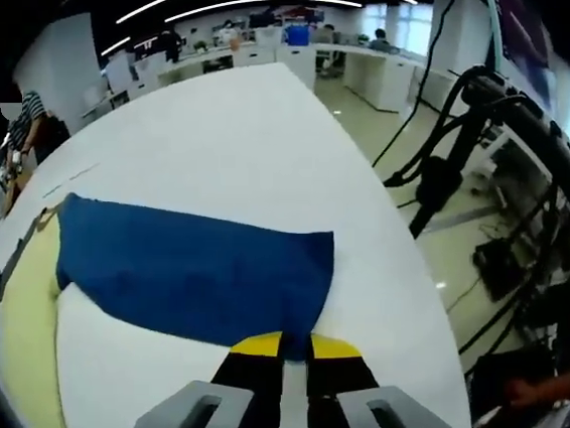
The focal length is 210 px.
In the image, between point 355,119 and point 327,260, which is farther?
point 355,119

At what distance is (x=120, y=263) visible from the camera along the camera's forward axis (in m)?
0.14

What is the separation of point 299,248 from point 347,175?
101 millimetres

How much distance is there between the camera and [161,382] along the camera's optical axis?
89 mm

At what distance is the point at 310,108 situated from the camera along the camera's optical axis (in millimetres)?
339

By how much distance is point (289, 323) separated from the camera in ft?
0.38

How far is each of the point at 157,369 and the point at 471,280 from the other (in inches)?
56.48

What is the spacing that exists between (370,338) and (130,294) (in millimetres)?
179

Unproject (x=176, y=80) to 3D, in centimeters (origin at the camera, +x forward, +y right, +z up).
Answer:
(203.1, -134.1, 170.8)

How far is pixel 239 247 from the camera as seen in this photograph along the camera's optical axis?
0.16 m

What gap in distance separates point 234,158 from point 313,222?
0.425 feet

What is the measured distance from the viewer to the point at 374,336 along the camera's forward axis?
10.9 centimetres

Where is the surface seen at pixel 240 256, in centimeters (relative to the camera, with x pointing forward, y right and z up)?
(15.2, -3.3, -3.1)

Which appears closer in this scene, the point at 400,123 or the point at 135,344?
the point at 135,344

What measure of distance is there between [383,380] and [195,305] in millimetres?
131

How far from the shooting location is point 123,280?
0.13 metres

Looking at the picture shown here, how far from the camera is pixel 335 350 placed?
81 mm

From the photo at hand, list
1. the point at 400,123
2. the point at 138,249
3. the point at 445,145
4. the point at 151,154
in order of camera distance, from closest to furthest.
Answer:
the point at 138,249 → the point at 151,154 → the point at 445,145 → the point at 400,123

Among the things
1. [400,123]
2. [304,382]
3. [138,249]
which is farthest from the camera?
[400,123]

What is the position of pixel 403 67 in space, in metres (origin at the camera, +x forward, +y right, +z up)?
(1.761, 1.329, 1.741)

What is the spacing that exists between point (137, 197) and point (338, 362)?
257mm

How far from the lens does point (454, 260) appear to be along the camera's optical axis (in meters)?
0.95

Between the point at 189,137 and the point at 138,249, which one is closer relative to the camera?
the point at 138,249
